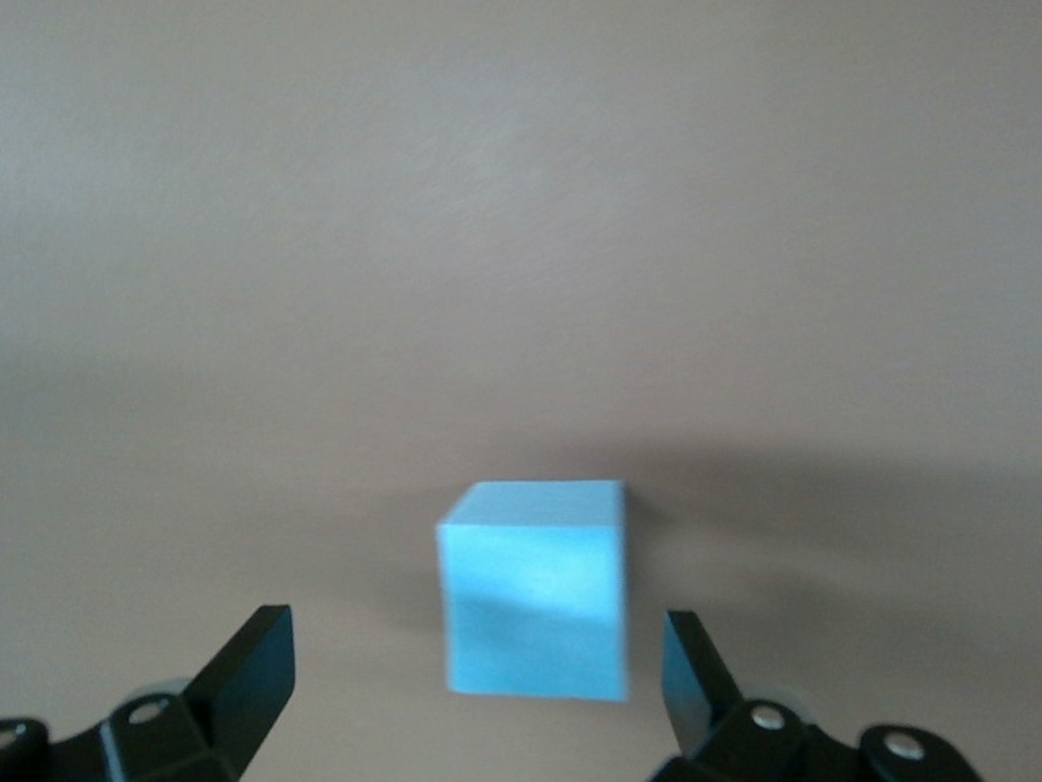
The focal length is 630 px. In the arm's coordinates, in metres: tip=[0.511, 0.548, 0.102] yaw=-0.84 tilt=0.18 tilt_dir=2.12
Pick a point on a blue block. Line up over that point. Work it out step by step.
Blue block: pixel (538, 611)
Spot straight below the gripper: (512, 567)
Error right in the picture ≈ 0.008 m
Error up in the picture ≈ -0.014 m
Picture right, in the arm's axes = (cos(yaw), sin(yaw)) = (cos(-0.84), sin(-0.84)) = (0.667, -0.745)
Picture up, in the arm's axes = (-sin(yaw), cos(yaw)) = (0.745, 0.667)
Move = error right · picture right + error up · picture up = 0.008 · (0.667, -0.745) + (-0.014) · (0.745, 0.667) = (-0.005, -0.015) m
Target = tip + move = (0.511, 0.548) + (-0.005, -0.015) = (0.506, 0.533) m
Distance to move = √((-0.005)² + (-0.015)²) = 0.016 m
Lined up already (within 0.02 m)? 0.016 < 0.02, so yes
